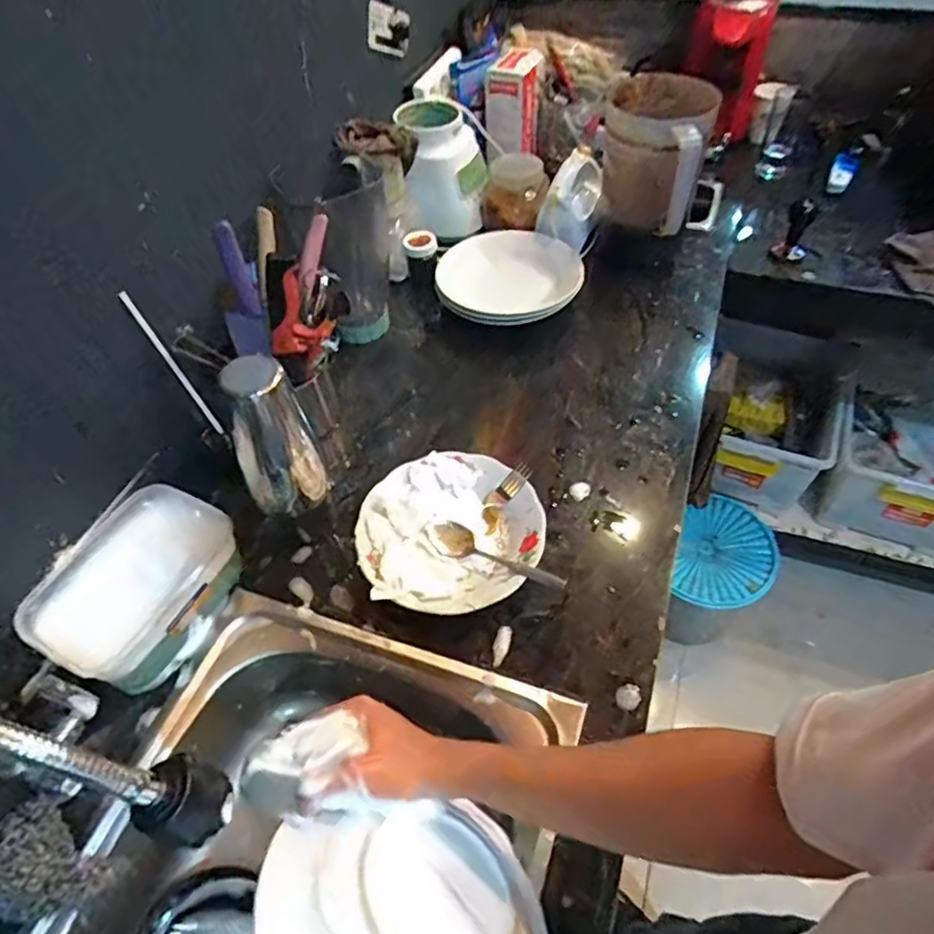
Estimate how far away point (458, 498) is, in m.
0.682
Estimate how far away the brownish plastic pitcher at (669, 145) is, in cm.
92.1
